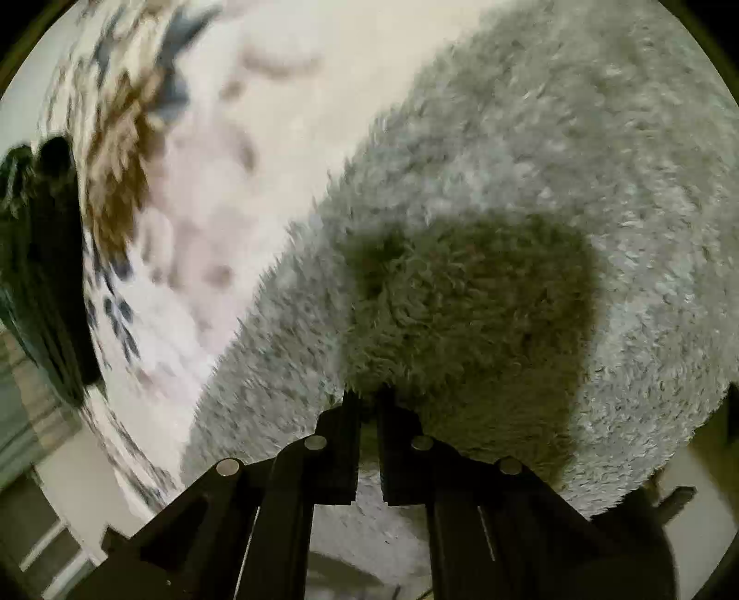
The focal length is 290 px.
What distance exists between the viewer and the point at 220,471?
0.071 meters

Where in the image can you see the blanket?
(221, 194)

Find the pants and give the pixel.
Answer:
[531,194]
